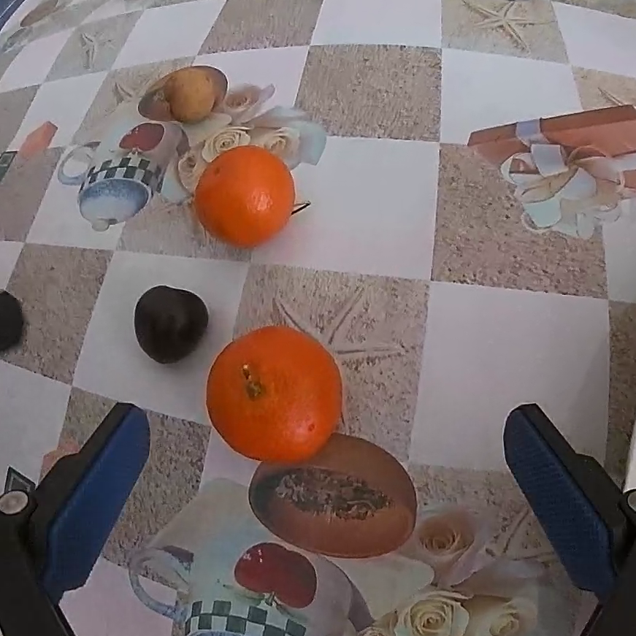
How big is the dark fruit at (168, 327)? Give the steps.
Real size ≈ 2.6 cm
Endpoints: (161, 363), (177, 289)
Size in the image = √((177 - 161)² + (363 - 289)²) = 76 px
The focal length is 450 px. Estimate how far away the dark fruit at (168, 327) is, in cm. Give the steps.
Distance = focal length · real size / size in the image = 450 · 2.6 / 76 = 15.4 cm
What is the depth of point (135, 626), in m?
0.116
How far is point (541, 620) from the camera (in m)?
0.099
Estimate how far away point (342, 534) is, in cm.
12.3
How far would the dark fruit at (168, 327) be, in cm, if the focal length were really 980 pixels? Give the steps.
Distance = focal length · real size / size in the image = 980 · 2.6 / 76 = 33.5 cm
